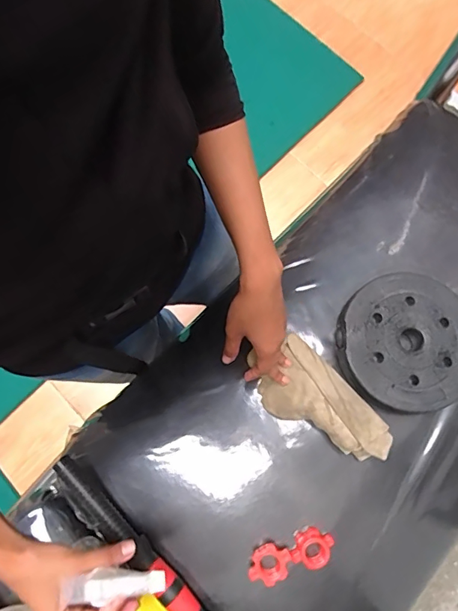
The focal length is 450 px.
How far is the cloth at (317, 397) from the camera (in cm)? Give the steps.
Edges: (282, 346), (390, 449)
Real span ≈ 18.3 cm
Span in the image = √((390 - 282)² + (449 - 346)²) = 149 px
Distance = focal length × real span / span in the image = 450 × 18.3 / 149 = 55.3 cm
